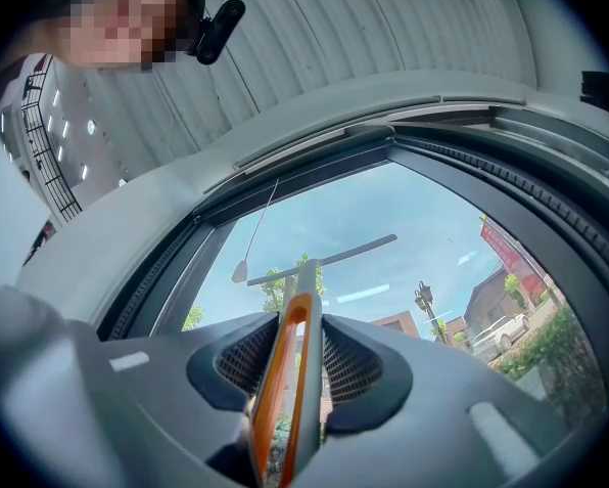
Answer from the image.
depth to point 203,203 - 59.7 centimetres
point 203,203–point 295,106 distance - 99.6 centimetres
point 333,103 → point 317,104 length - 12.2 centimetres
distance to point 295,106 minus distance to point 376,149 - 51.9 centimetres
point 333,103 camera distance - 88.5 centimetres
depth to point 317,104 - 90.5 centimetres
